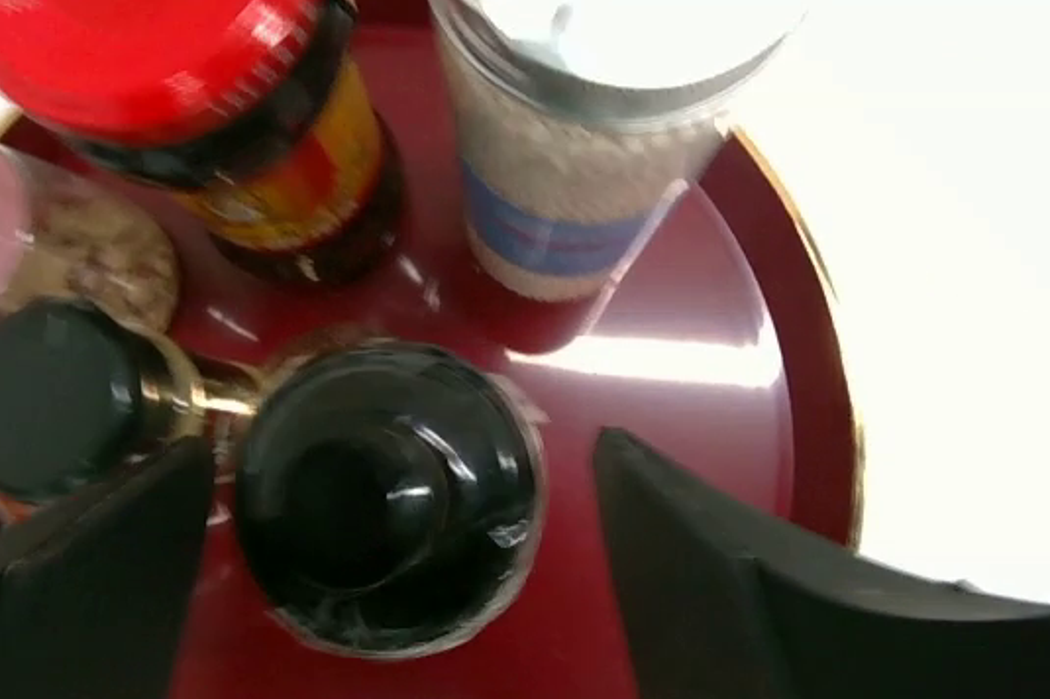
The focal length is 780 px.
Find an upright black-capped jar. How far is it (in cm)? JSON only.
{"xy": [385, 531], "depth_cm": 10.4}
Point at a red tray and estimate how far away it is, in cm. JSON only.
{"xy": [703, 444], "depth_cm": 24.0}
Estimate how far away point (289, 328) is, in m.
0.256
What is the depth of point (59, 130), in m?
0.133
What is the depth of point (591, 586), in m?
0.238
